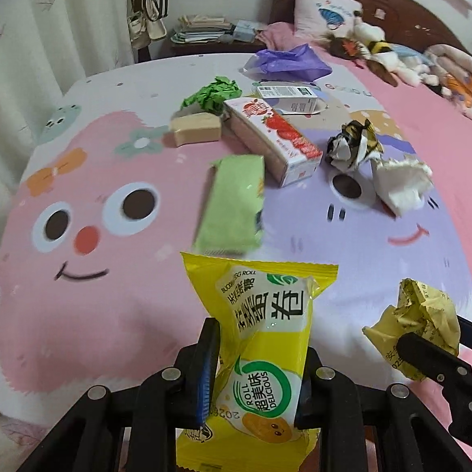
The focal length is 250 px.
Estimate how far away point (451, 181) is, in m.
0.52
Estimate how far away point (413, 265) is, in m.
0.25
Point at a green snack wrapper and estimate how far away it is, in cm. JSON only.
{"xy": [231, 221], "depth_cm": 22.5}
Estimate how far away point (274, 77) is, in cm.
35.8
